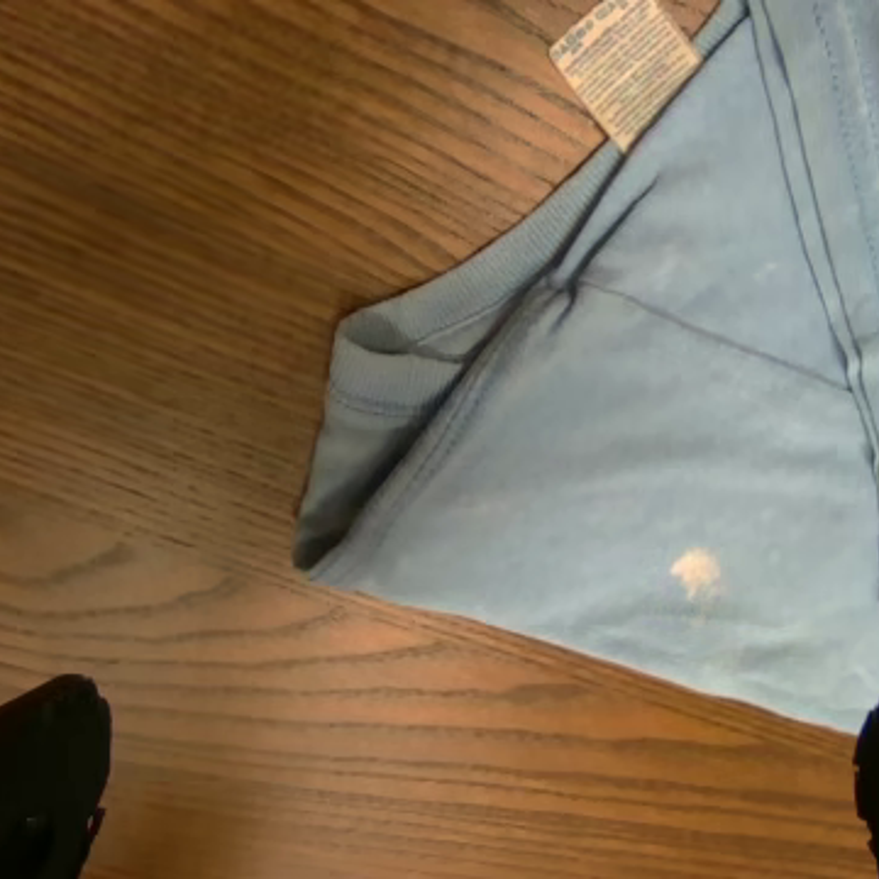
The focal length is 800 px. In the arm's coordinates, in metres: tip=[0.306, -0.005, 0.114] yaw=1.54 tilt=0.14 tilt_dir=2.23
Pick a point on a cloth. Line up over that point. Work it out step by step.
Cloth: at (797, 438)
Where the gripper would land: (436, 408)
Gap right in the image ≈ 0.099 m
Gap up in the image ≈ -0.012 m
Image right, in the arm's axes = (cos(yaw), sin(yaw)) = (cos(1.54), sin(1.54)) = (0.031, 1.000)
Image up, in the arm's axes = (-sin(yaw), cos(yaw)) = (-1.000, 0.031)
Move = gap right × image right + gap up × image up = 0.099 × (0.031, 1.000) + (-0.012) × (-1.000, 0.031) = (0.015, 0.099) m
Goal = tip + move = (0.306, -0.005) + (0.015, 0.099) = (0.321, 0.094) m
Length of the move = √(0.015² + 0.099²) = 0.100 m
Lined up already (within 0.02 m)? 0.100 ≥ 0.02, so no
